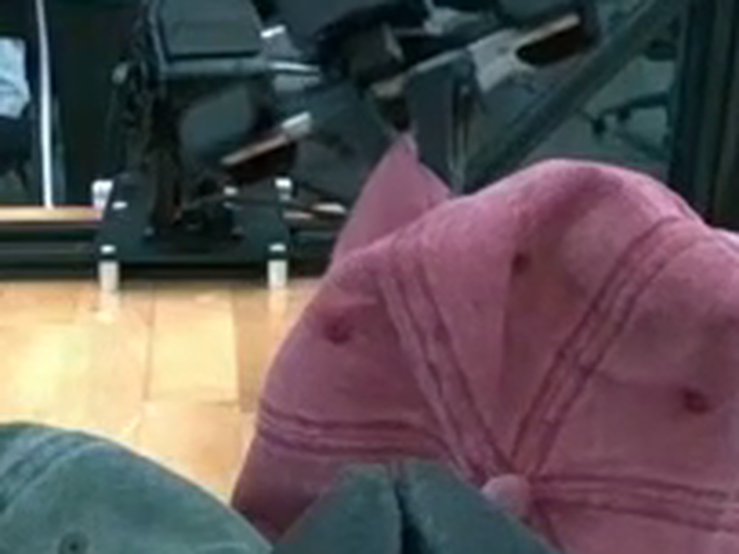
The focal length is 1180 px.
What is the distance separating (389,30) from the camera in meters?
0.489

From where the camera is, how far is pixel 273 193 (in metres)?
0.778

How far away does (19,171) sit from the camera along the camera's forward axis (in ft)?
4.147

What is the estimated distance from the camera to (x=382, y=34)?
1.600 ft

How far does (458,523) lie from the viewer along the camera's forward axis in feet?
0.289

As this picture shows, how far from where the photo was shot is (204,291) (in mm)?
726

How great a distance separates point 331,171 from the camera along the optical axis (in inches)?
21.04

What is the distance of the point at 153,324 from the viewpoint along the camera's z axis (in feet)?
2.196

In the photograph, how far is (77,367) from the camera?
608 millimetres
